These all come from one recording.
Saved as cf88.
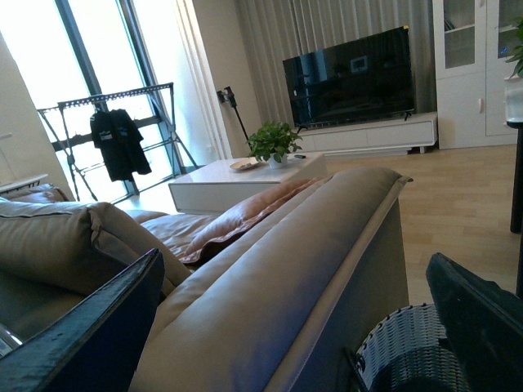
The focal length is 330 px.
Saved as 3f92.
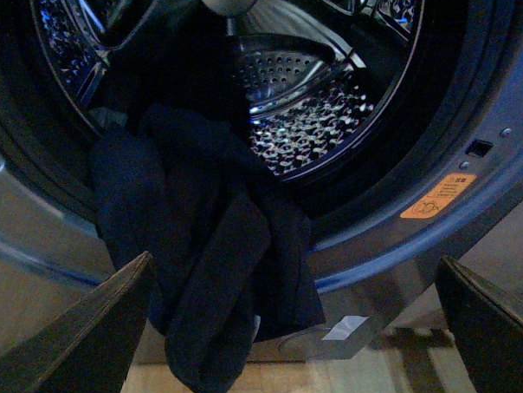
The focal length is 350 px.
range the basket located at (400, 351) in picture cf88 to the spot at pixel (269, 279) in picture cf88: 56.8 cm
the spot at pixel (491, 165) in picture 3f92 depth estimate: 29.3 cm
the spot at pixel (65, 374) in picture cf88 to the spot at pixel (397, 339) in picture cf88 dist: 96.8 cm
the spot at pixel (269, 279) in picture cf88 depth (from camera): 55.0 cm
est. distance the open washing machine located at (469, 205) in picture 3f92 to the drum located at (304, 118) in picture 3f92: 43.0 cm
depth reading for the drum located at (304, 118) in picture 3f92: 70.5 cm
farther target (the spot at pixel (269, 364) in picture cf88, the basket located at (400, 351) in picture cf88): The basket located at (400, 351) in picture cf88
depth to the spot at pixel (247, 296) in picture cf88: 51.3 cm
